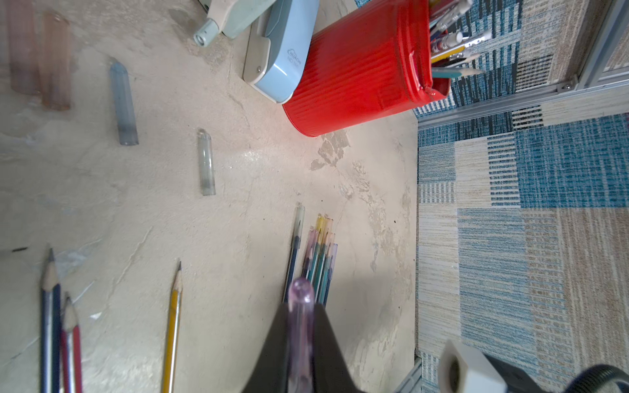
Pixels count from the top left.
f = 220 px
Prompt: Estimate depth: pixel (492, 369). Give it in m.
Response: Looks like 0.132 m.

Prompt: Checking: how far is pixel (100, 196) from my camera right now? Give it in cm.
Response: Roughly 13.0 cm from the viewpoint.

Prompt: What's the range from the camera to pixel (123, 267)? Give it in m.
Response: The camera is 0.136 m from pixel (123, 267).

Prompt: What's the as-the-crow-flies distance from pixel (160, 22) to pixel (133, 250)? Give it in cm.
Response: Best guess: 15.1 cm.

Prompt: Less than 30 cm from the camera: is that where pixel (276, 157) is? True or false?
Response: True.

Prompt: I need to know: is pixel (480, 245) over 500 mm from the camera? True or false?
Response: True.

